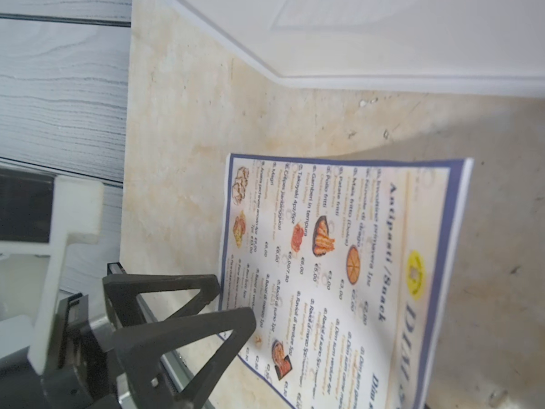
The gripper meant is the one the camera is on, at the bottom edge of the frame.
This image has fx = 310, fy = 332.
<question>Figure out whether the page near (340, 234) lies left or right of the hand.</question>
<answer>Right, as far as I can tell.</answer>
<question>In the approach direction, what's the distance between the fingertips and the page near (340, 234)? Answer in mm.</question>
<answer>71 mm from the fingertips.</answer>
